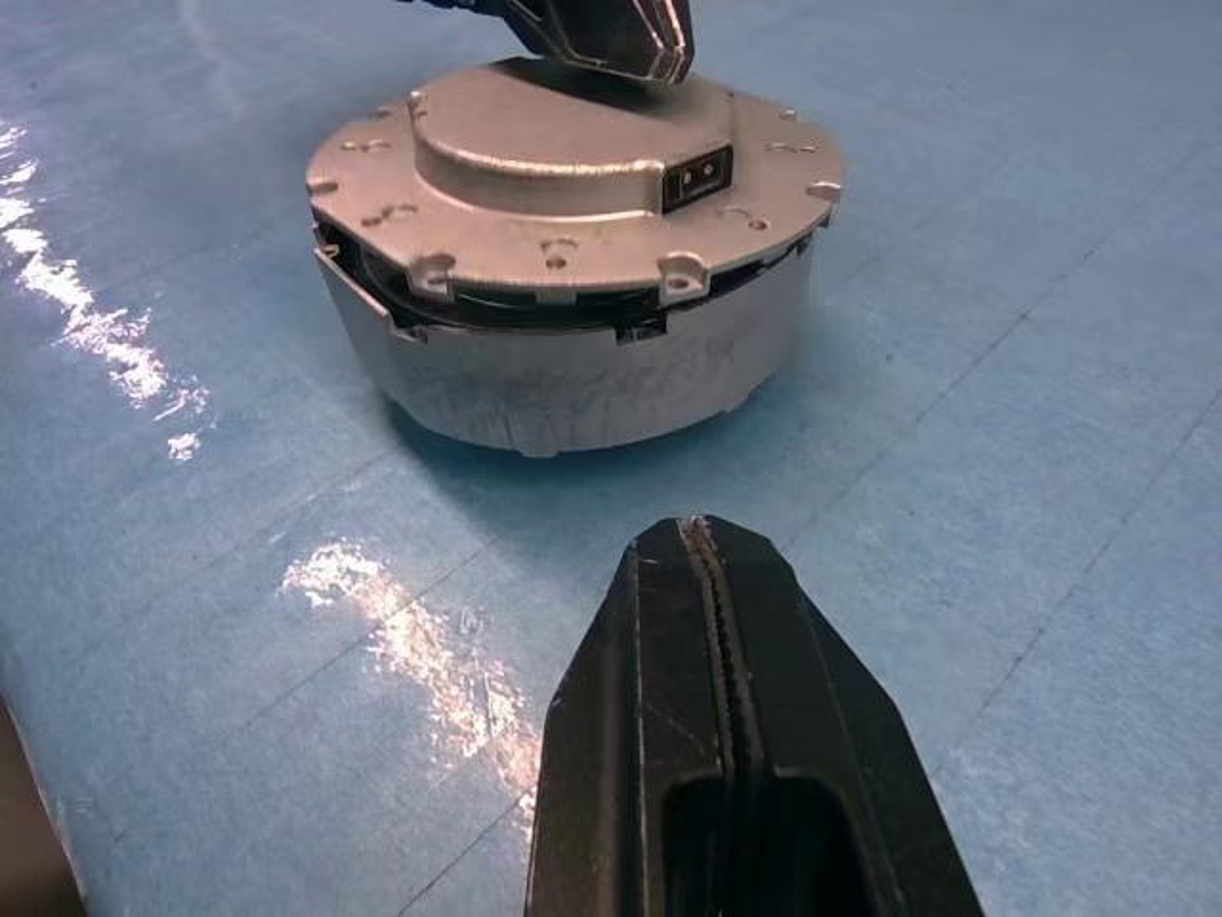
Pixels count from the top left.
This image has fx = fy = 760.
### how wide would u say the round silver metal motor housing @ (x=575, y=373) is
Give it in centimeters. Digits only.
9.2

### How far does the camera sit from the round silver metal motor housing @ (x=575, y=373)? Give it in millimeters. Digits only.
123

